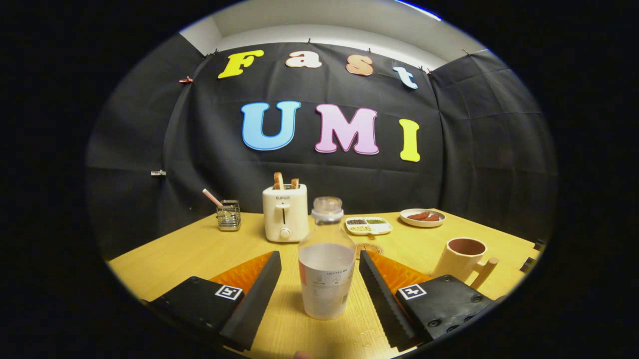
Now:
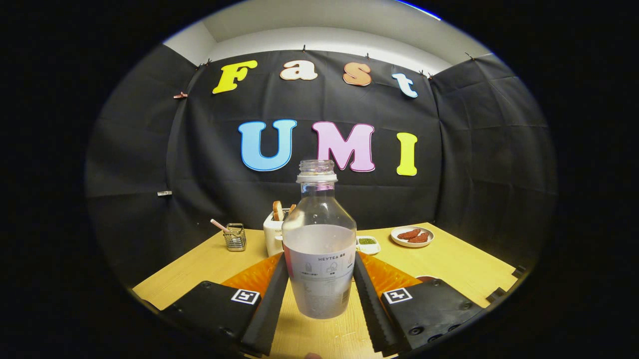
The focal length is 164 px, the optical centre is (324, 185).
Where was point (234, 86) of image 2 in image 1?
[240, 71]
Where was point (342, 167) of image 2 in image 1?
[346, 148]
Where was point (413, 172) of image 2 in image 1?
[416, 158]
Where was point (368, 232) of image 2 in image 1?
[375, 214]
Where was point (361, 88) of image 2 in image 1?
[364, 77]
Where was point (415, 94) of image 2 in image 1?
[415, 86]
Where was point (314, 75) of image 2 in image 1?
[319, 63]
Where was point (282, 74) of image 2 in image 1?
[288, 62]
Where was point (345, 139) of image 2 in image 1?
[349, 122]
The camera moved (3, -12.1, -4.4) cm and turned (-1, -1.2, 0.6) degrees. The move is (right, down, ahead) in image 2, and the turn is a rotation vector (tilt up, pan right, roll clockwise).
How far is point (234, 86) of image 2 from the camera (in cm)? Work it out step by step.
Match in image 1: (240, 71)
Lens distortion: too large to triangulate
Depth ≈ 69.2 cm
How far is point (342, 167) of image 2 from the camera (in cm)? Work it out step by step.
Match in image 1: (346, 148)
Lens distortion: too large to triangulate
Depth ≈ 83.6 cm
